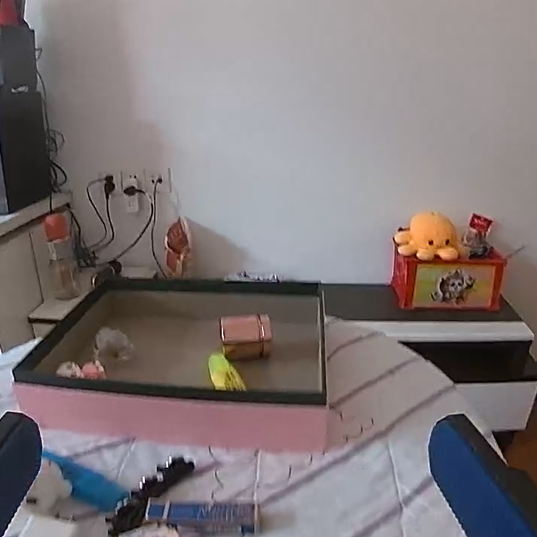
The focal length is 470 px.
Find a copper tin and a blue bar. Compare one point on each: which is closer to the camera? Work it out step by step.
Copper tin: at (245, 336), depth ≈ 47.6 cm
Blue bar: at (204, 515), depth ≈ 29.0 cm
Comparison: 29.0 < 47.6
Closer to the camera: blue bar
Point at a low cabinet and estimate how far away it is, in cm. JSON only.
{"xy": [452, 336], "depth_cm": 114.3}
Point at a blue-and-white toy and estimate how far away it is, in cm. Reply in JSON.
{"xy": [83, 480], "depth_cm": 31.9}
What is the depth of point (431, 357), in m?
1.193
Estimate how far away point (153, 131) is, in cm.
143.7
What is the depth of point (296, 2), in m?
1.226
